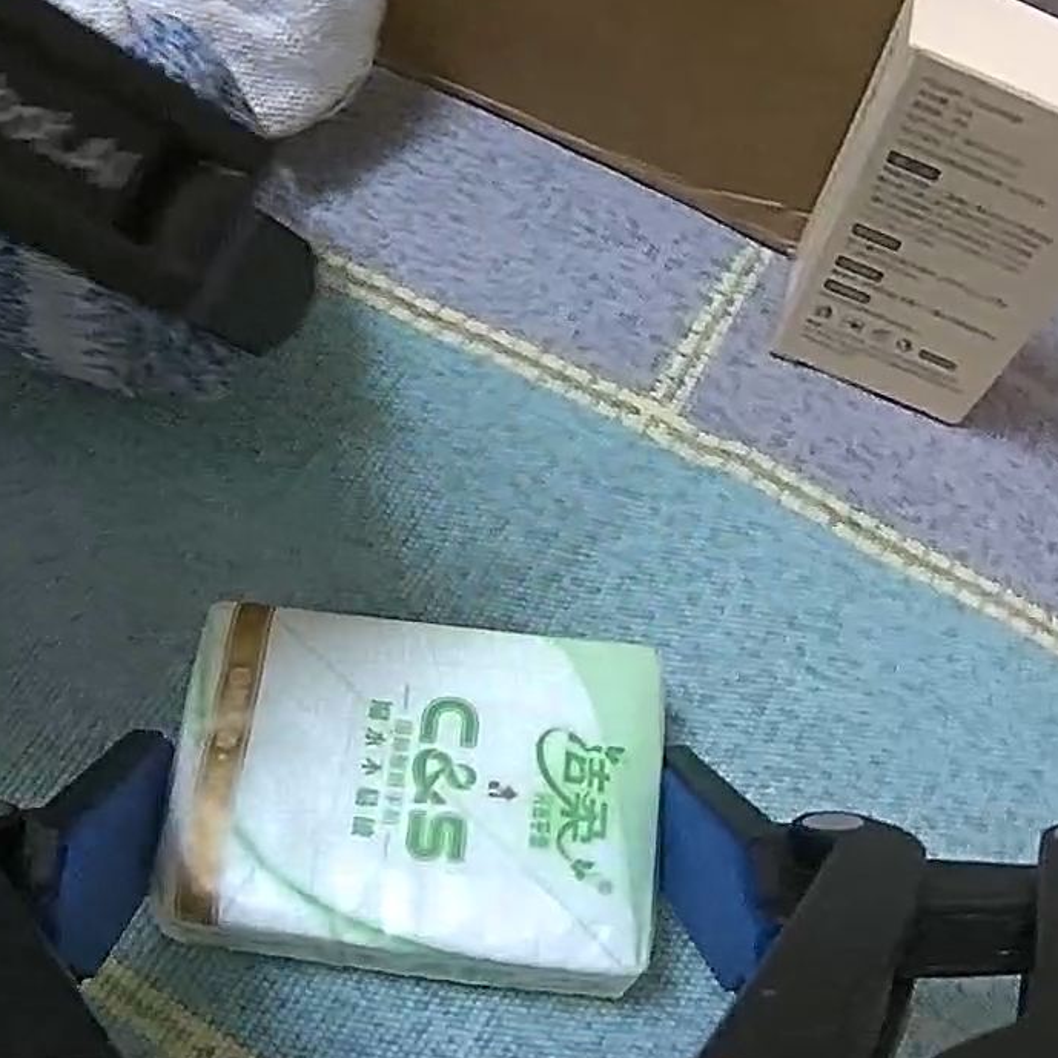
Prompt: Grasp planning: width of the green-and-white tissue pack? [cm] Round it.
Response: 6

